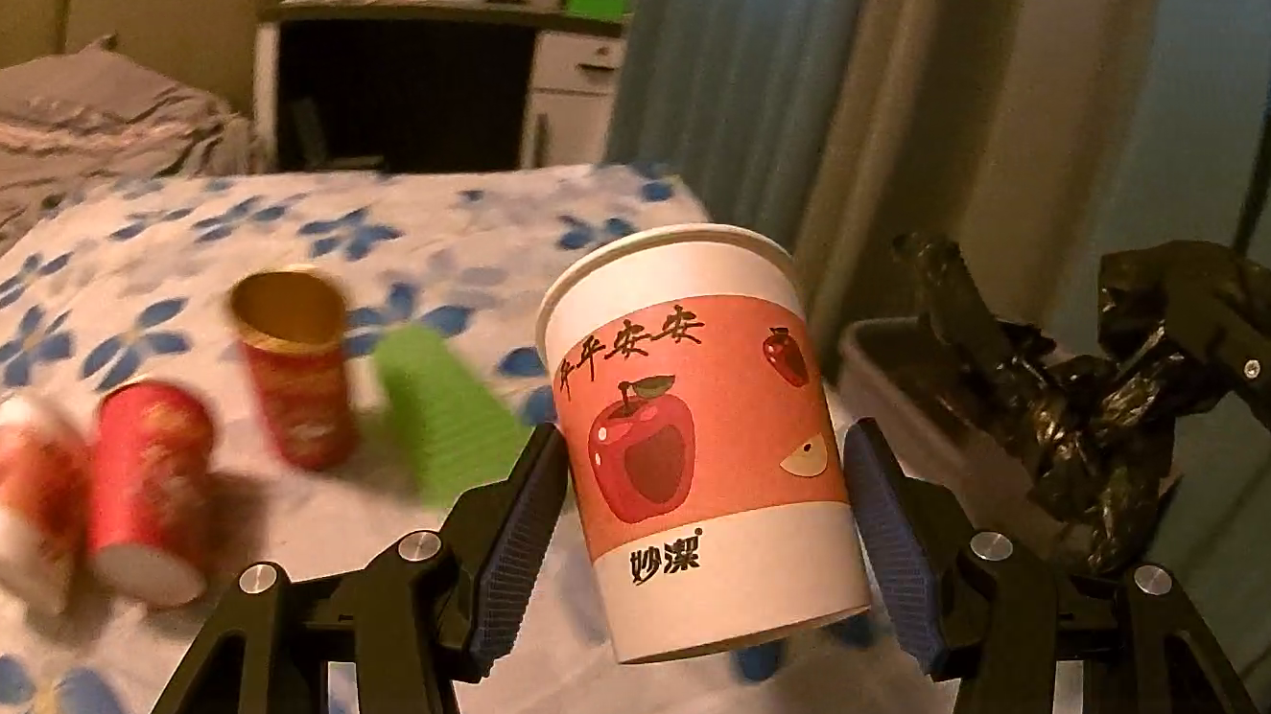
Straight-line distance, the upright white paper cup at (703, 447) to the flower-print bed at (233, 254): 48.3cm.
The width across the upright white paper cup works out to 5.2cm.
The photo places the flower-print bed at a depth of 37.0cm.
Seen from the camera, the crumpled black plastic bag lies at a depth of 16.7cm.
